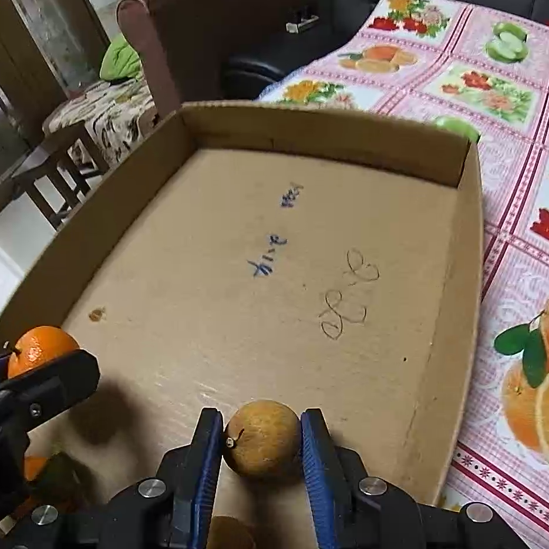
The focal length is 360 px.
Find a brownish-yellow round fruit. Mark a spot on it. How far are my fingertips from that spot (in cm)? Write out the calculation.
Where the fingertips would meet: at (261, 426), depth ≈ 12.9 cm
Brownish-yellow round fruit: at (261, 437), depth ≈ 10.6 cm
Forward = object depth - fingertip depth = 10.6 - 12.9 = -2.3 cm
Right of the fingertips ≈ 0.0 cm
Down from the fingertips ≈ -0.3 cm
Straight-line distance = √(forward² + right² + down²) = √((-2.3)² + 0.0² + (-0.3)²) = 2.3 cm
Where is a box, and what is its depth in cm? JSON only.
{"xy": [249, 273], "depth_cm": 17.9}
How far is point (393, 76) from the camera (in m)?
0.26
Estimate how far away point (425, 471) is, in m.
0.10
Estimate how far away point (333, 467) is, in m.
0.09
